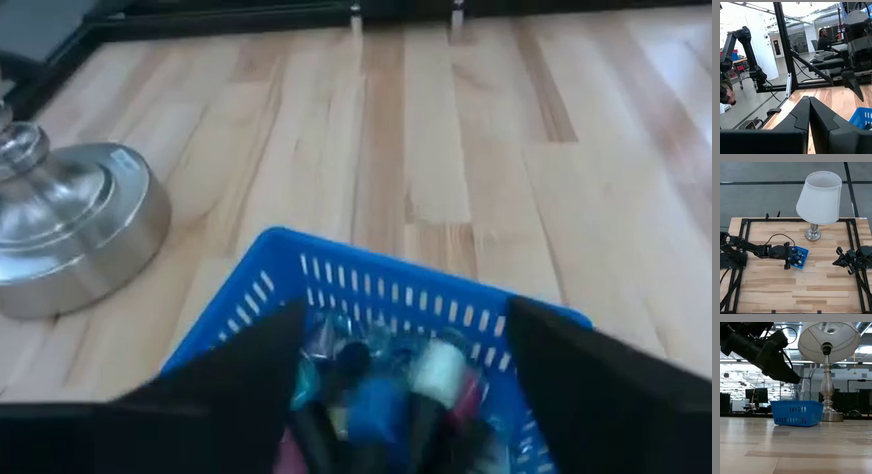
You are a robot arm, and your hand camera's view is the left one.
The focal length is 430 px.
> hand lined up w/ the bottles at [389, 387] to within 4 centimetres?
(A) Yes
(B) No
(B) No
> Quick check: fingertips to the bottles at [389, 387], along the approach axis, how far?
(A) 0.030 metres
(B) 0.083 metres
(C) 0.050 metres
(C) 0.050 metres
